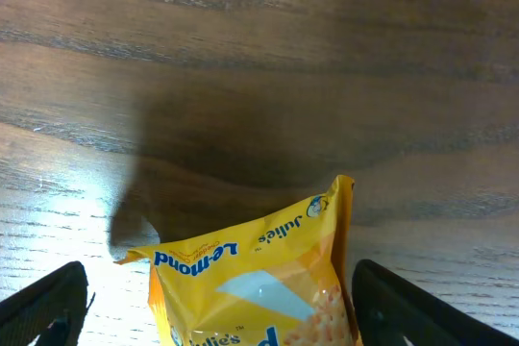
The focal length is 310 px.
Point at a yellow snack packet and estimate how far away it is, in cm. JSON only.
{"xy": [249, 288], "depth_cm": 8.1}
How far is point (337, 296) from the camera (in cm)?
8.4
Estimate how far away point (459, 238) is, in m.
0.11
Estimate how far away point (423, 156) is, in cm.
10.6
